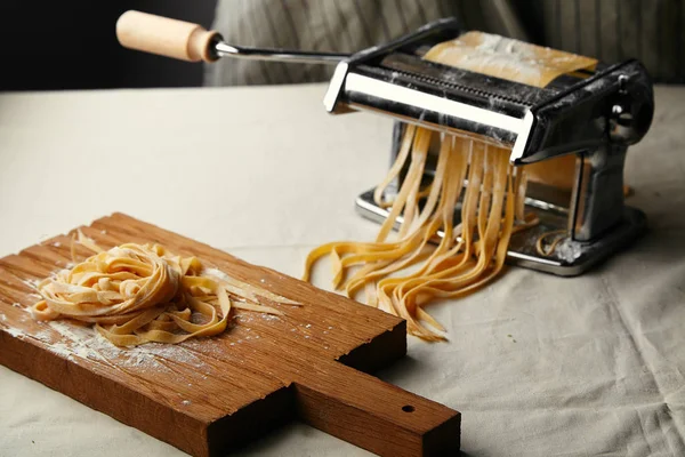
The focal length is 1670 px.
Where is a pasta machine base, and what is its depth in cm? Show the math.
Location: (548, 223)
Endpoints: (356, 209), (635, 239)
Size in the image = √((635 - 356)² + (239 - 209)²) = 281 px
Real size ≈ 18.3 cm
Depth = focal length · real size / size in the image = 1670 · 18.3 / 281 = 108.8 cm
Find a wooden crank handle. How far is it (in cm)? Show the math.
Location: (166, 37)
Endpoints: (117, 25), (212, 47)
Size in the image = √((212 - 117)² + (47 - 25)²) = 98 px
Real size ≈ 6.8 cm
Depth = focal length · real size / size in the image = 1670 · 6.8 / 98 = 115.9 cm
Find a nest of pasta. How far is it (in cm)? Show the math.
Location: (147, 296)
Endpoints: (38, 289), (296, 303)
Size in the image = √((296 - 38)² + (303 - 289)²) = 258 px
Real size ≈ 15.0 cm
Depth = focal length · real size / size in the image = 1670 · 15.0 / 258 = 97.1 cm
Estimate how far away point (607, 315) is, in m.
1.026
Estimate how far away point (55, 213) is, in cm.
115.7
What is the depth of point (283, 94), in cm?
136.0
